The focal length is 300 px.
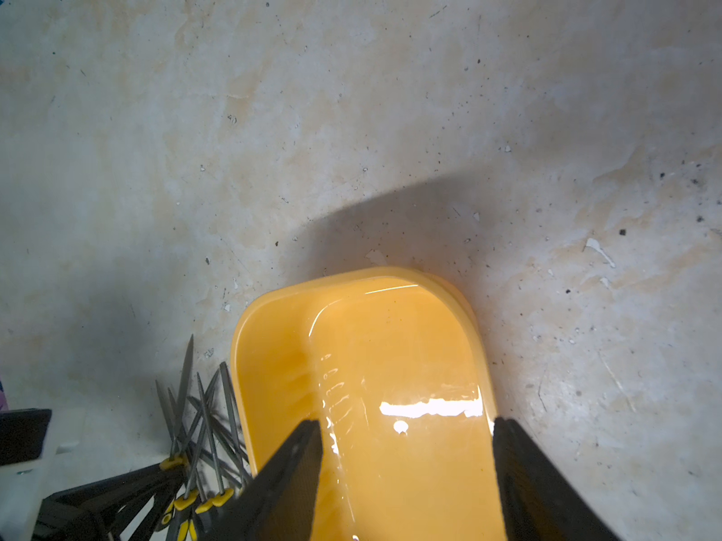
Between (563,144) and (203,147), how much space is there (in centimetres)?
30.0

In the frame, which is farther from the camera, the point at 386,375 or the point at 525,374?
the point at 386,375

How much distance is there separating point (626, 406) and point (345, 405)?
0.194 meters

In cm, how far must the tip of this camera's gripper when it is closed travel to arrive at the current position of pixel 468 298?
12.9

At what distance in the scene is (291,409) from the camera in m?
0.240

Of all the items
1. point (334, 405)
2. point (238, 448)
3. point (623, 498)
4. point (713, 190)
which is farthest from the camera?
point (238, 448)

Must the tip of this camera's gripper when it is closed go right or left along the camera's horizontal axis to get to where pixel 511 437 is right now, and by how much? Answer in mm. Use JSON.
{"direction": "right", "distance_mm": 29}

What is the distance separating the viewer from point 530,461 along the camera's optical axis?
0.071 meters

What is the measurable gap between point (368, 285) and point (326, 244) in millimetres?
50

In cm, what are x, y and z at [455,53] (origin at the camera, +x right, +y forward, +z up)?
(6.4, 19.2, 13.4)

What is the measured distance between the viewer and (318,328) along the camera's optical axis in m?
0.258

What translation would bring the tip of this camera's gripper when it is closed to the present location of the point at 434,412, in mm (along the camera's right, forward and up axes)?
(43, 124, -48)

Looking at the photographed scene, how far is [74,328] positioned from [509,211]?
0.519 m

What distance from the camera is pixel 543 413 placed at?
0.621ft

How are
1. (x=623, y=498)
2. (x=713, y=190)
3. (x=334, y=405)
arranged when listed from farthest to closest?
(x=334, y=405)
(x=623, y=498)
(x=713, y=190)

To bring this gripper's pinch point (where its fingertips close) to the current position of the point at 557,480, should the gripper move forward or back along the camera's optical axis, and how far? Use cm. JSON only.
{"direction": "back", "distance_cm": 2.9}

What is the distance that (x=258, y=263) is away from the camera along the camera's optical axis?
285mm

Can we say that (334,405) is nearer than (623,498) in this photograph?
No

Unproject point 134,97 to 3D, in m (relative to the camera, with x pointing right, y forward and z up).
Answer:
(-0.227, 0.335, 0.165)

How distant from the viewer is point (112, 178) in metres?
0.364

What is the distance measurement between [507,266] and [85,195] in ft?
1.518

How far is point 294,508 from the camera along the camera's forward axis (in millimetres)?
84

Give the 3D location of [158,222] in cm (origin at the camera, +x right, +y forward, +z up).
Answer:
(-20.4, 33.8, 4.6)

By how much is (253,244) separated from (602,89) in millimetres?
277

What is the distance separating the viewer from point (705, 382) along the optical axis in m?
0.149

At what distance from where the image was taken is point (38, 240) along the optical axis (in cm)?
44.2

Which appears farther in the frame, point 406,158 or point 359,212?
point 359,212
